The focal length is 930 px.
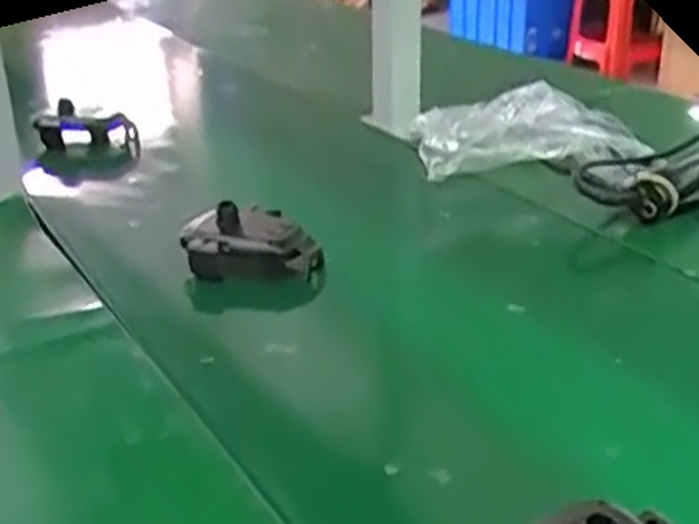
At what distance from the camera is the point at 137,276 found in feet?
2.553

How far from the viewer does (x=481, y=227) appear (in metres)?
0.939

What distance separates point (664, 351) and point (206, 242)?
1.170 ft

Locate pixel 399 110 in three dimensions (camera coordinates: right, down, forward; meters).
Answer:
(0.058, -0.176, 1.075)

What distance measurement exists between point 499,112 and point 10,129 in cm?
52.1

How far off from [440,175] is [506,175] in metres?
0.069

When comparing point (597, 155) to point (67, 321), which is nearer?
point (67, 321)

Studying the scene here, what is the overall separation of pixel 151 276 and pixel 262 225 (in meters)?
0.104

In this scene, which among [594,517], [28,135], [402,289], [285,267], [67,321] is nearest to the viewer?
[594,517]

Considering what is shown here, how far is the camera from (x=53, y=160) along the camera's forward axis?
113.0 centimetres

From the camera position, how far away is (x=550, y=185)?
3.128 feet

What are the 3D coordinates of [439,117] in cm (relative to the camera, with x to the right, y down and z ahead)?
(9.0, -14.4, 92.0)

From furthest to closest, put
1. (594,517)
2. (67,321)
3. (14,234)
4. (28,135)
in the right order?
(28,135) > (14,234) > (67,321) > (594,517)

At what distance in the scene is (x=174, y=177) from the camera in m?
1.088

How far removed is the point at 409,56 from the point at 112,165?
366 mm

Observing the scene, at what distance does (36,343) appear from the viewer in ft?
2.180

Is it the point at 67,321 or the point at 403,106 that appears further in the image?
the point at 403,106

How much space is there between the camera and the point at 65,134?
1.155m

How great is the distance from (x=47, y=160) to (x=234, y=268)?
46.8cm

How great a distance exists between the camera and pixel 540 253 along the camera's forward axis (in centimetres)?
76.2

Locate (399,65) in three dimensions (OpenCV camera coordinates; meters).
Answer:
(0.056, -0.223, 1.053)

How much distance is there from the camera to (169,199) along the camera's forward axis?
3.731ft
